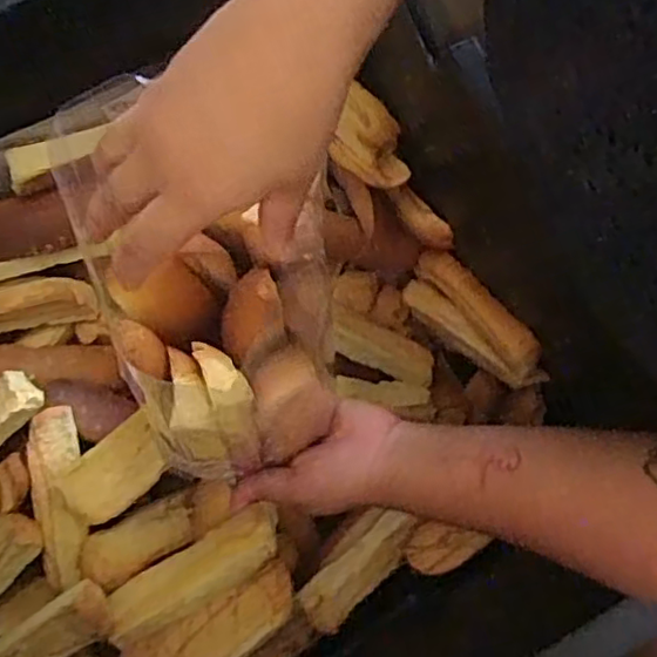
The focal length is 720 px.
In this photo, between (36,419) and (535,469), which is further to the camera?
(36,419)

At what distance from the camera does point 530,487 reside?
14.55 inches

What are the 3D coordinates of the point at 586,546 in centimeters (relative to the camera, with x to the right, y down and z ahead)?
(12.0, 10.1, 34.6)

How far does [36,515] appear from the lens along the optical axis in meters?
0.52

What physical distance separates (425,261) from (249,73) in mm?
368

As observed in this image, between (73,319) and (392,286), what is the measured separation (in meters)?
0.26

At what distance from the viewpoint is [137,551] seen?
1.767 feet

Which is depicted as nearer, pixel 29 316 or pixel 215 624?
pixel 215 624

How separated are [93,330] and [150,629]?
228 mm

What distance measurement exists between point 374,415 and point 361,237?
0.581 feet

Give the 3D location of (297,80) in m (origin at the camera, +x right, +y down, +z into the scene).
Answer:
(-0.011, -0.089, 0.253)

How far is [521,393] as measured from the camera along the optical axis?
548mm

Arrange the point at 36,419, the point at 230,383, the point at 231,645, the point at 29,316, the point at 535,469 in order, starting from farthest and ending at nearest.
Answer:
1. the point at 29,316
2. the point at 36,419
3. the point at 231,645
4. the point at 535,469
5. the point at 230,383

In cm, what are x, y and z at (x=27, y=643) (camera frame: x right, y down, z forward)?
(-20.9, 21.8, 52.5)

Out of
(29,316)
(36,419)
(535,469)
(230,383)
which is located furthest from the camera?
(29,316)

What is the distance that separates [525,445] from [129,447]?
286 mm

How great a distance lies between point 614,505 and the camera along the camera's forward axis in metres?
0.34

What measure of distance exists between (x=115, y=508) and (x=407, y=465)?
0.22 meters

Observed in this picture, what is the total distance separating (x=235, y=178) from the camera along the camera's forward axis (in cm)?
26.6

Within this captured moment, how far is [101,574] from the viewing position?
524 millimetres

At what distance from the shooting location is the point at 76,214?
337 mm

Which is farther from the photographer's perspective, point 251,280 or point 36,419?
point 36,419

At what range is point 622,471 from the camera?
0.35m
